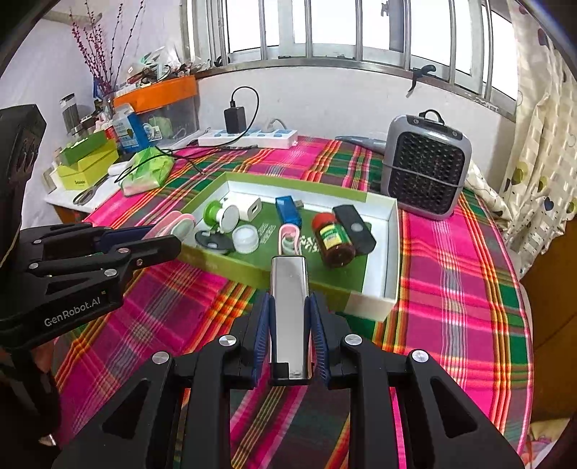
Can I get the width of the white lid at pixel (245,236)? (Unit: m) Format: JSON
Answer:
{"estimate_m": 0.027}
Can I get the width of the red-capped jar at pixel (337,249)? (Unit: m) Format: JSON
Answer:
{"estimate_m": 0.030}
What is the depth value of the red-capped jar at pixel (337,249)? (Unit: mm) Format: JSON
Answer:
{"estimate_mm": 198}
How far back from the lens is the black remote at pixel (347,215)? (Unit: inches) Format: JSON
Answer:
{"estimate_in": 9.4}
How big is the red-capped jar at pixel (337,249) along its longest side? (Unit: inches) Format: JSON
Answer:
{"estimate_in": 2.3}
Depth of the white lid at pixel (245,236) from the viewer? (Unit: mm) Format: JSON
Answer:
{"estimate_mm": 226}
